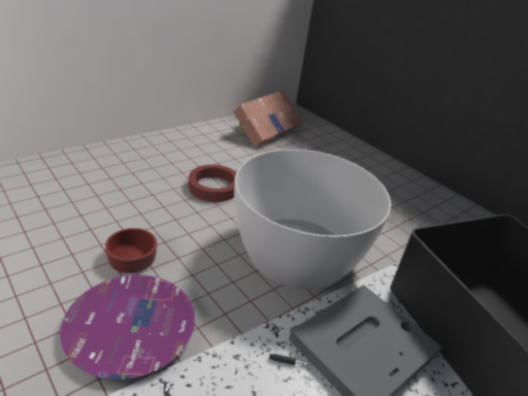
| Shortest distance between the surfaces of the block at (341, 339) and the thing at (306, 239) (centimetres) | 3 |
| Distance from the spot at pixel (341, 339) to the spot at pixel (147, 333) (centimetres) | 25 |
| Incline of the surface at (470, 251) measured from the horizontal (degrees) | 90 |
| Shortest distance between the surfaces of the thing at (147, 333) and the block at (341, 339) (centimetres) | 13 |
